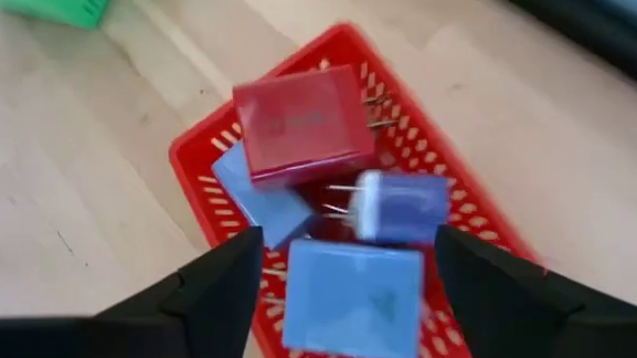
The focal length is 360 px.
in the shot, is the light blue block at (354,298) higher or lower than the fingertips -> lower
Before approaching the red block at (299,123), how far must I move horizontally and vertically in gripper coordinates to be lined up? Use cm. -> left by 2.0 cm, up by 2.5 cm
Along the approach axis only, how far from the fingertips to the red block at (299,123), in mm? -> 58 mm
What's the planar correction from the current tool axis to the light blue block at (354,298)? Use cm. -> right by 0.3 cm, down by 4.0 cm
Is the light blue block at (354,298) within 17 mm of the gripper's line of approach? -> no
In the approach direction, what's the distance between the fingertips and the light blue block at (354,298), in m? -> 0.024 m
